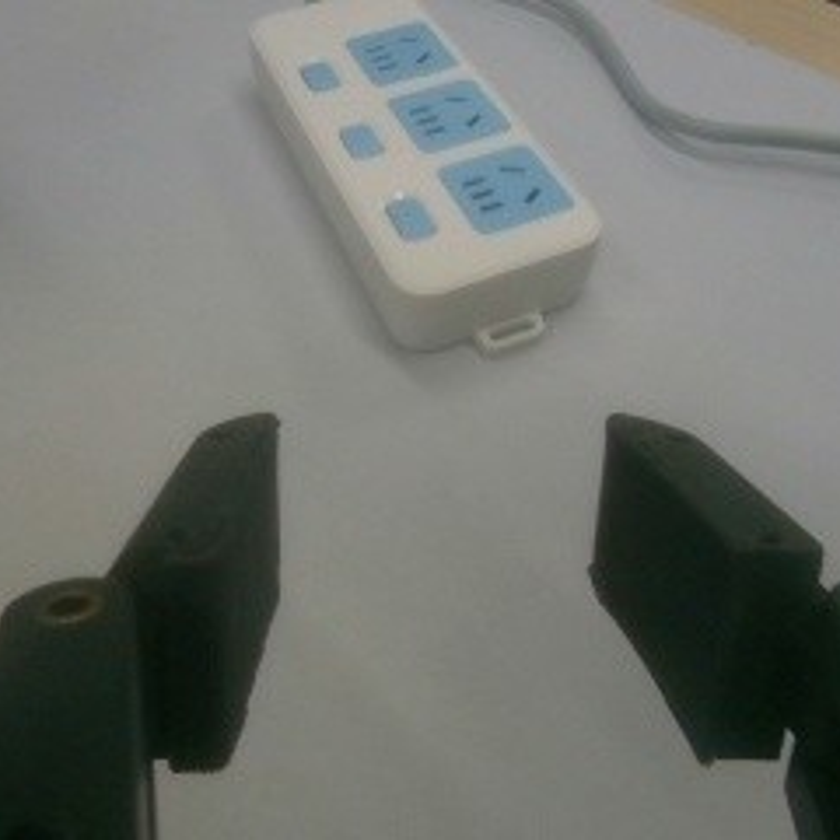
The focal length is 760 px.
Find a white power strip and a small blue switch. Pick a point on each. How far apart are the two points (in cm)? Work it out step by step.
White power strip: at (463, 218), depth ~ 23.9 cm
Small blue switch: at (407, 215), depth ~ 24.1 cm
Difference in the image plane ~ 1.8 cm
Depth difference = 24.1 - 23.9 = 0.2 cm
Distance = sqrt(difference in the image plane**2 + depth difference**2) = sqrt(1.8**2 + 0.2**2) = 1.8 cm
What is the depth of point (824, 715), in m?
0.066
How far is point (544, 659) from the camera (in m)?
0.194
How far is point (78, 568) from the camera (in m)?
0.210
